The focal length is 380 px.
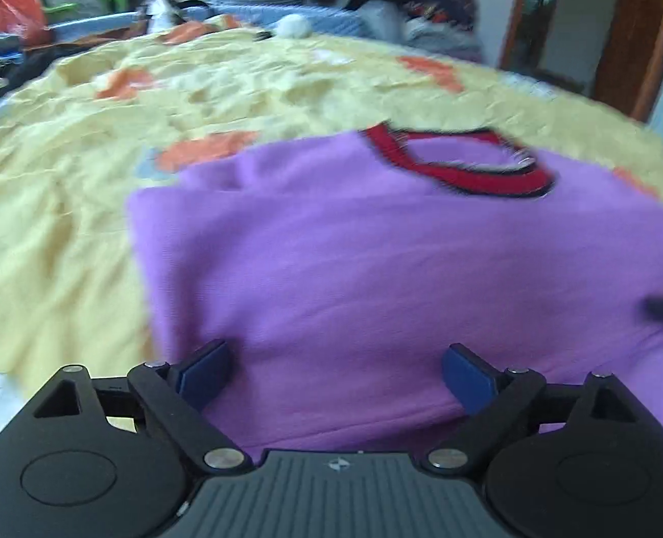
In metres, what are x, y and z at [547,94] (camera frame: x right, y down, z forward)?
(0.363, -0.292, 0.517)

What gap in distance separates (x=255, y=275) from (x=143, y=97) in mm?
271

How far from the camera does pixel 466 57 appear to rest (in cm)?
173.4

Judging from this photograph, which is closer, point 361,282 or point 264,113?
point 361,282

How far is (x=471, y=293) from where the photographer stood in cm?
17.4

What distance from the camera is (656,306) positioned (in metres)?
0.180

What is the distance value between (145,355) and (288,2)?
6.047ft

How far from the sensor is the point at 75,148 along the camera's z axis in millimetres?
249

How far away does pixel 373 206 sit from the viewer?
0.714ft

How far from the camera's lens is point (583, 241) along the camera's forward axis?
0.223m

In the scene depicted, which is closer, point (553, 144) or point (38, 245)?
point (38, 245)

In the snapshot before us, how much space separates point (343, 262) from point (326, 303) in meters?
0.026

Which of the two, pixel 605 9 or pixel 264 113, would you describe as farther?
pixel 605 9

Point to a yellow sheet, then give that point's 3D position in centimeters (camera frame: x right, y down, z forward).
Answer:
(36, 223), at (-19.0, -2.8, 19.0)

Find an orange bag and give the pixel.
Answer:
[10,14]

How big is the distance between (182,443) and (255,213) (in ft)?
0.501

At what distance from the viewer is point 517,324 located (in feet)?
0.538

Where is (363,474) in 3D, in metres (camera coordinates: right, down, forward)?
(0.005, 0.035, 0.057)

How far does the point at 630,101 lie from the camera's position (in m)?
1.478
